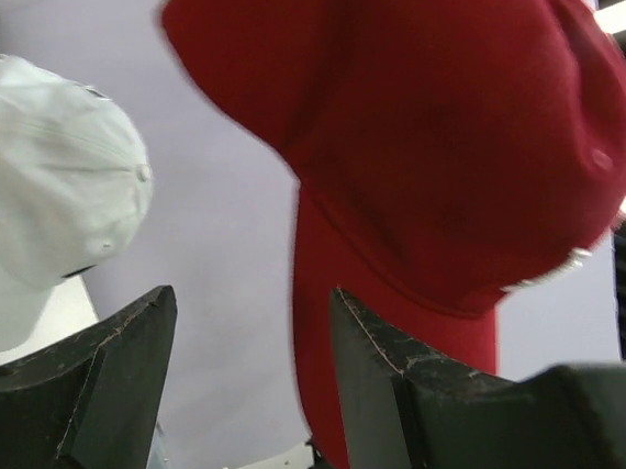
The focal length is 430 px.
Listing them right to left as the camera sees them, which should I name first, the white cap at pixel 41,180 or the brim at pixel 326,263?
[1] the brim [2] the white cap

[1]

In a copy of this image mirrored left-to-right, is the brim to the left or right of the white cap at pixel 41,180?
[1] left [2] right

[1]

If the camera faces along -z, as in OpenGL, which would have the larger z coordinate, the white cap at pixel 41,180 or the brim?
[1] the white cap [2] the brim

[2]

